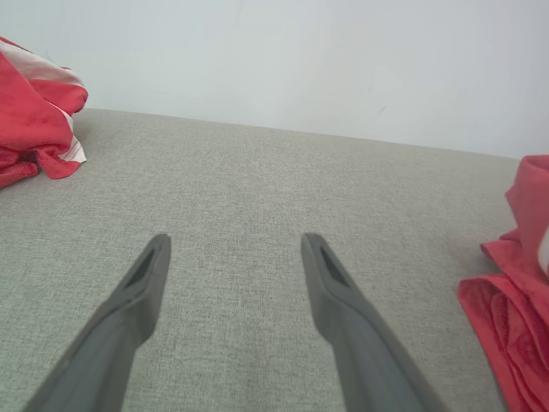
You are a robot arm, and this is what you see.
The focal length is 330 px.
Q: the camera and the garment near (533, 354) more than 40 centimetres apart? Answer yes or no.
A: no
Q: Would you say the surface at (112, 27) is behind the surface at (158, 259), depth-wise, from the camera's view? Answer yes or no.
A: yes
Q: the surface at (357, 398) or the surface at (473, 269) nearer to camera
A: the surface at (357, 398)
